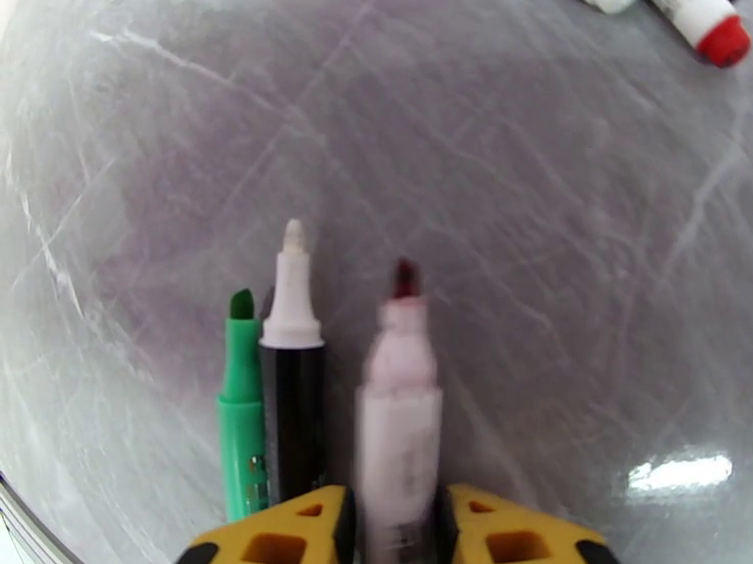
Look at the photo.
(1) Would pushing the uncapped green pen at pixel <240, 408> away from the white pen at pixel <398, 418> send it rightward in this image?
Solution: no
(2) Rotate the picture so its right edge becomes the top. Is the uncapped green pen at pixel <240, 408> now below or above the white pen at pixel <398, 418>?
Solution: below
